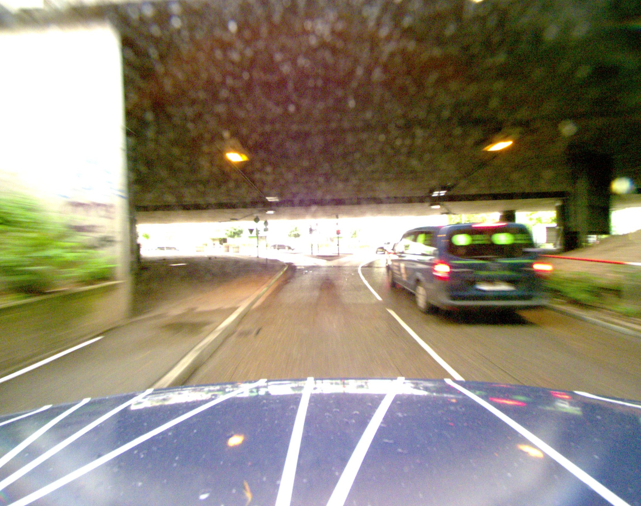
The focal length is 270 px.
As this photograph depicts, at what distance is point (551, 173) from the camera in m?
11.9

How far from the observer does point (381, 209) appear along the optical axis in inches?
962

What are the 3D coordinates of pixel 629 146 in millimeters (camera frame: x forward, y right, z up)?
(8744, 9776, 3380)

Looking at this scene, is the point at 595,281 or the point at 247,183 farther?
the point at 247,183

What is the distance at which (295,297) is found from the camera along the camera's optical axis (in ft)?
26.5

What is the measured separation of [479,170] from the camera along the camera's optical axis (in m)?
11.1

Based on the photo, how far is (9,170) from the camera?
451 centimetres

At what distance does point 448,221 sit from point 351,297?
75971 mm

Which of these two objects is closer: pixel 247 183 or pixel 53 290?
pixel 53 290

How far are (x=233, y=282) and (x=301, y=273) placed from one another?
12.2 ft

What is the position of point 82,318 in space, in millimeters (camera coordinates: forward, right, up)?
(3835, -3495, -956)

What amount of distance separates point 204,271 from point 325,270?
672 centimetres

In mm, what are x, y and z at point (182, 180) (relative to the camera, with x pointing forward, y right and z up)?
(11061, -5894, 3086)

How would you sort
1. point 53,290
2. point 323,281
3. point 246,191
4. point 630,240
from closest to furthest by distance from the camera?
point 53,290 → point 630,240 → point 323,281 → point 246,191

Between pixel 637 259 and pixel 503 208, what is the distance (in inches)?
915

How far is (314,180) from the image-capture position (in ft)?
39.7

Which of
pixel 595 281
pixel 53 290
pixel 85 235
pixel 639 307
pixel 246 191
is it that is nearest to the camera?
pixel 53 290

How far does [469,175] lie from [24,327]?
46.3ft

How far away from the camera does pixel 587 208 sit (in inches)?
363

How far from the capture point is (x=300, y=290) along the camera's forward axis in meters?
9.19

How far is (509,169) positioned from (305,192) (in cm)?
925

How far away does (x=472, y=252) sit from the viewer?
4.59 meters

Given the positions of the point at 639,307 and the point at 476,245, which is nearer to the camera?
the point at 476,245
